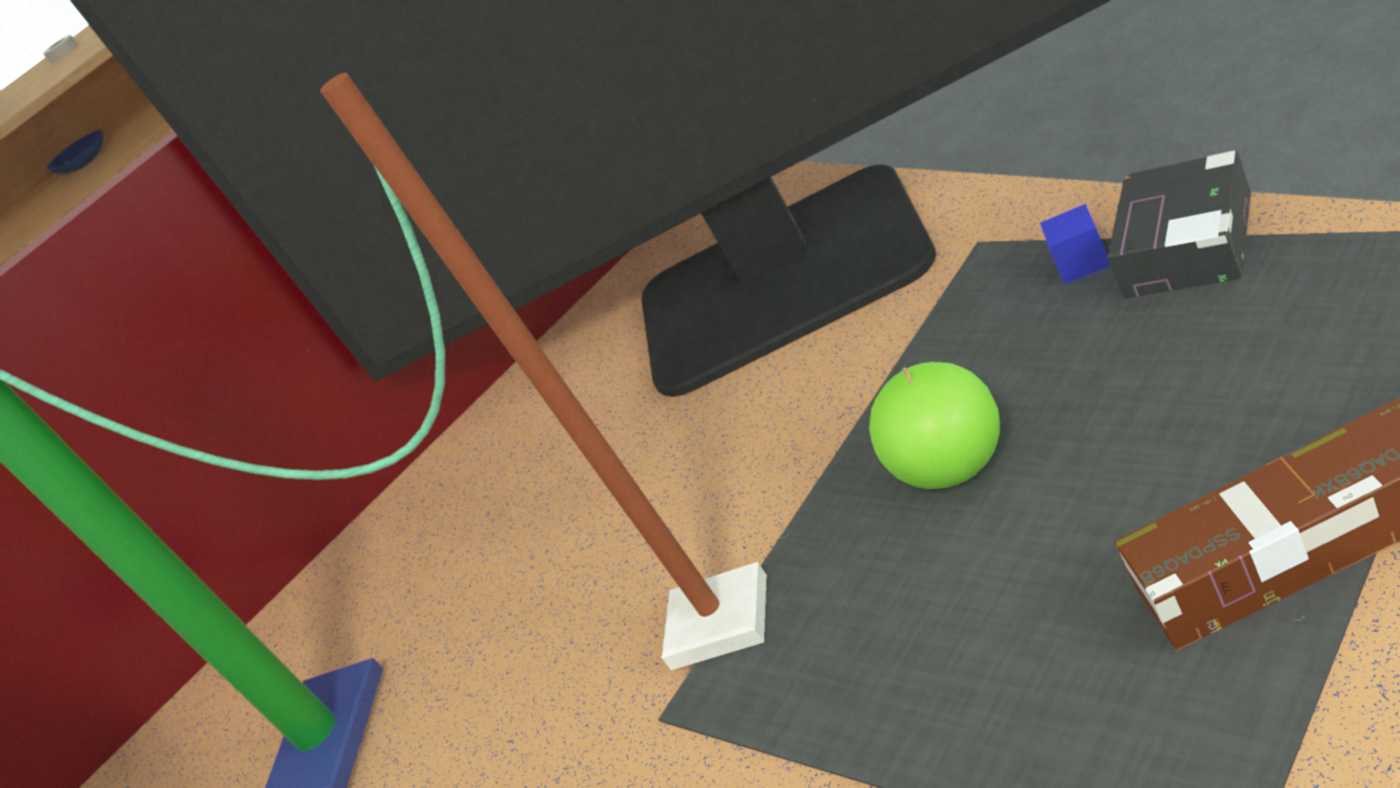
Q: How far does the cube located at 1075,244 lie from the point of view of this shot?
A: 881 mm
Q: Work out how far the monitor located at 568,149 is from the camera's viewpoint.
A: 990 mm
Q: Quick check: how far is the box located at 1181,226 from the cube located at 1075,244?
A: 70 mm
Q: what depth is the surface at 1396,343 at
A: 731 mm
